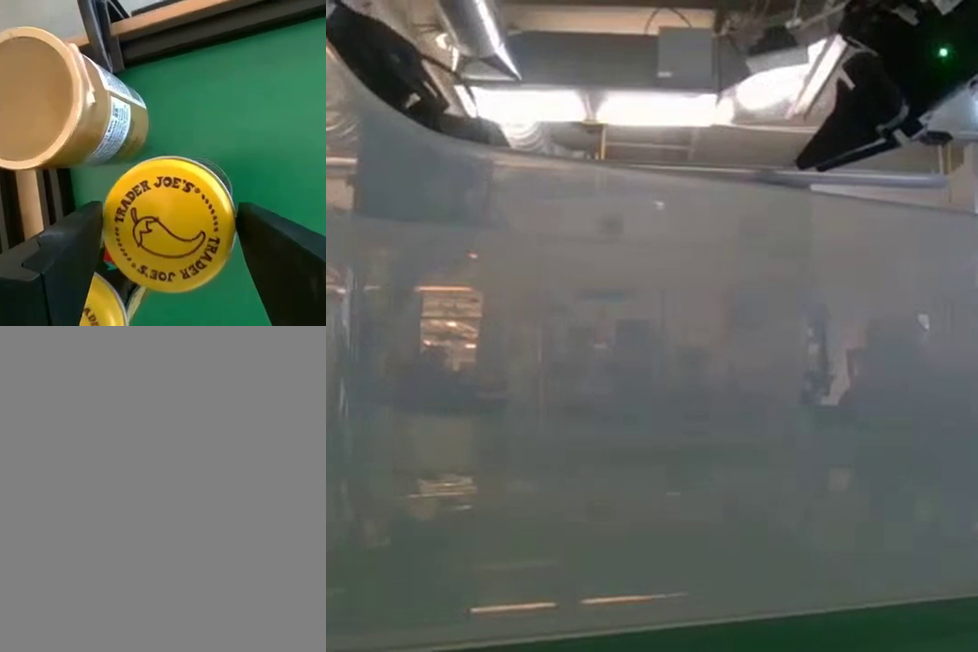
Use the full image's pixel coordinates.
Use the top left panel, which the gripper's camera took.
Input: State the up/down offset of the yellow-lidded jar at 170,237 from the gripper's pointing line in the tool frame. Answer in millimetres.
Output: 1mm down
